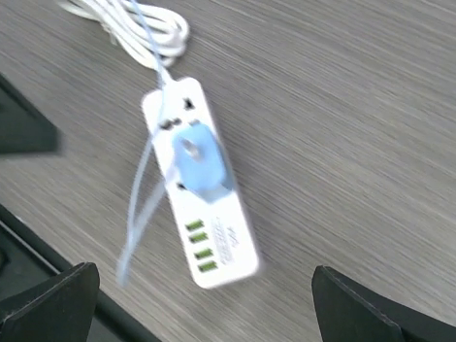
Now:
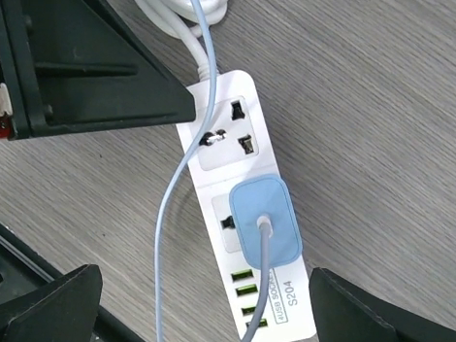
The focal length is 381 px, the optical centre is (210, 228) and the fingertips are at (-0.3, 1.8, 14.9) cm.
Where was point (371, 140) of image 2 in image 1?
[294, 126]
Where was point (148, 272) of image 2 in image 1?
[126, 244]
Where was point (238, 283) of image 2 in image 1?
[191, 232]
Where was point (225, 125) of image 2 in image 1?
[180, 115]
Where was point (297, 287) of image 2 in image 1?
[238, 230]
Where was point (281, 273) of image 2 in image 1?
[224, 220]
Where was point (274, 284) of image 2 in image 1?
[219, 230]
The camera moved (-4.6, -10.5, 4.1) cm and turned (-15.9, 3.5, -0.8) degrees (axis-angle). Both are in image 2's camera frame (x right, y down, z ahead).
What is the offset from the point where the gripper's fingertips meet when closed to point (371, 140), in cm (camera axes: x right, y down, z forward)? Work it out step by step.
In image 1: (294, 126)
Lens distortion: small
With the camera's turn undone = (294, 126) rotated by (15.9, -3.5, 0.8) degrees = (281, 4)
Shift in y = 4 − 140 = -136 px
Pixels from centre = 4 − 228 = -224 px
Depth = (focal length × move down − pixels from centre × move ahead) / shift = (381 × (-10.5) − (-224) × 4.1) / (-136) = (-4000.5 − (-918.4)) / (-136) = -3082.1 / (-136) = 22.7 cm
Right of the camera = (x − centre x) × depth / focal length = (371 − 210) × 22.7 / 381 = 9.6 cm
Down from the camera = (y − centre y) × depth / focal length = (140 − 228) × 22.7 / 381 = -5.2 cm
From the fingertips = (right, down, depth) − fingertips = (9.6, -5.2, 22.7) − (-0.3, 1.8, 14.9) = (9.9, -7.0, 7.8) cm
Would closing now pinch that exact spot? no
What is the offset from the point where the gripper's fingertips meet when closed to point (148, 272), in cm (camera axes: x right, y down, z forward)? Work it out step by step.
In image 1: (126, 244)
Lens distortion: small
With the camera's turn undone = (126, 244) rotated by (15.9, -3.5, 0.8) degrees = (99, 135)
Shift in y = 135 − 272 = -137 px
Pixels from centre = 135 − 228 = -93 px
Depth = (focal length × move down − pixels from centre × move ahead) / shift = (381 × (-10.5) − (-93) × 4.1) / (-137) = (-4000.5 − (-381.3)) / (-137) = -3619.2 / (-137) = 26.4 cm
Right of the camera = (x − centre x) × depth / focal length = (148 − 210) × 26.4 / 381 = -4.3 cm
Down from the camera = (y − centre y) × depth / focal length = (272 − 228) × 26.4 / 381 = 3.0 cm
From the fingertips = (right, down, depth) − fingertips = (-4.3, 3.0, 26.4) − (-0.3, 1.8, 14.9) = (-4.0, 1.2, 11.5) cm
Would closing now pinch that exact spot? no
